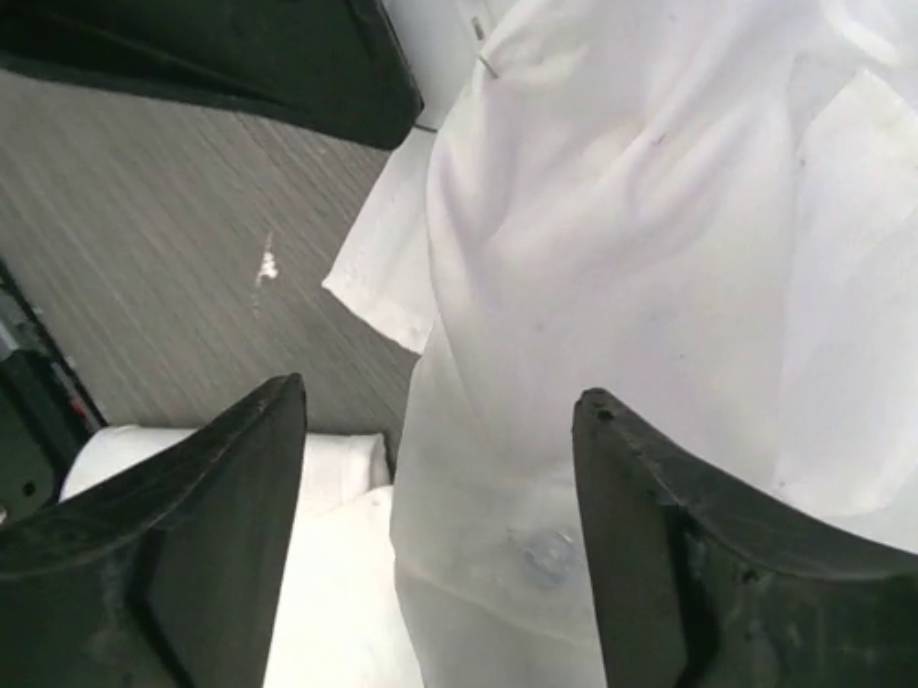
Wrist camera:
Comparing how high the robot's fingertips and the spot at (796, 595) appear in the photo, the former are higher.
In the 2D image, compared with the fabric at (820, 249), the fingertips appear lower.
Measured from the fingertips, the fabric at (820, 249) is 18 centimeters away.
